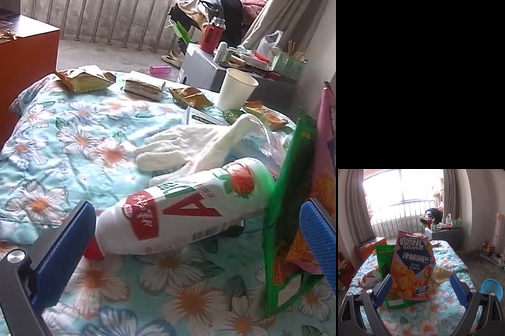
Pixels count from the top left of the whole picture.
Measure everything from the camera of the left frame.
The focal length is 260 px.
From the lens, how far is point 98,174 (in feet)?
1.03

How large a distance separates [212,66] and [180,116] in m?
0.78

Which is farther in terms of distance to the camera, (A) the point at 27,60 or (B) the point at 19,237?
(A) the point at 27,60

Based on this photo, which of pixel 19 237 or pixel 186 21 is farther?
pixel 186 21

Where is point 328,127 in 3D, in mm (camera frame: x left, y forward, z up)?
(-171, 238, 40)

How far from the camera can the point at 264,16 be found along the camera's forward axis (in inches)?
48.47

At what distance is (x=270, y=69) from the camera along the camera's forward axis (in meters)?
1.25

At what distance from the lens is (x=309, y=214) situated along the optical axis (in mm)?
101

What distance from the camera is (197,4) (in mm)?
1501

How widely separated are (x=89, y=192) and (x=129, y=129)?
0.14 meters

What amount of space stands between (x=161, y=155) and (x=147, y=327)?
8.17 inches

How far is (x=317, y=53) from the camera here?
1254 millimetres

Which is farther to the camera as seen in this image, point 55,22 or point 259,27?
point 55,22

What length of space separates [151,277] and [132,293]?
27mm

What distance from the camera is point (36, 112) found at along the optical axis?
0.36 metres

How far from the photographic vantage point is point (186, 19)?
160.4 cm

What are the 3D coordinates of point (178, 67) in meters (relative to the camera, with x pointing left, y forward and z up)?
(-0.081, 2.066, 0.835)
